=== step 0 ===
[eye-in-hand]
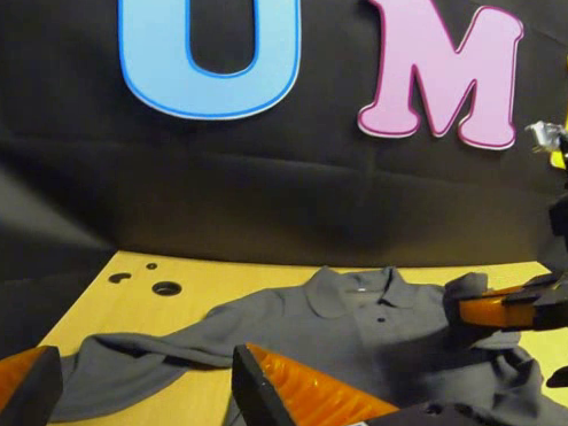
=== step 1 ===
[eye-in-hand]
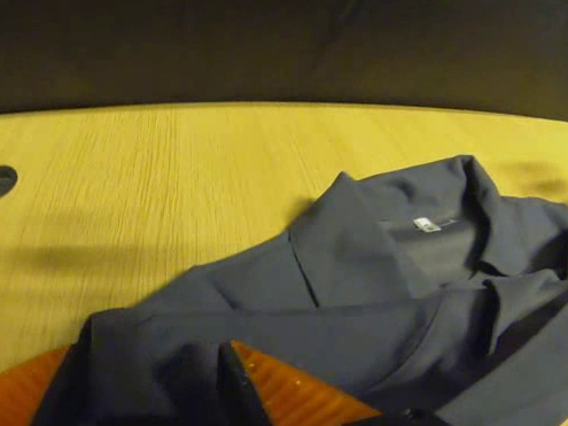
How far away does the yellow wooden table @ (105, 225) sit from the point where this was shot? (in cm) Around 23.9 cm.
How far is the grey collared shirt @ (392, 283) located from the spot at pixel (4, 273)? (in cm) About 26.6 cm, straight-line.
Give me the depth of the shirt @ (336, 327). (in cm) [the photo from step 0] Estimated at 57.4 cm.
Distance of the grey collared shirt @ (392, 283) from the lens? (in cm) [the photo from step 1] Its depth is about 24.6 cm.
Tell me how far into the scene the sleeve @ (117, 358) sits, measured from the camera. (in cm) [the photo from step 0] I'd say 41.5 cm.
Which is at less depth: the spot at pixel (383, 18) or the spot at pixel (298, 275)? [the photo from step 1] The spot at pixel (298, 275) is closest.
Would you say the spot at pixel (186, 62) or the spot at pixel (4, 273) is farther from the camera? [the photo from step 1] It's the spot at pixel (186, 62).
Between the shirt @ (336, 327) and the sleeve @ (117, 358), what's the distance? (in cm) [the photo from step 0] Roughly 33.8 cm.
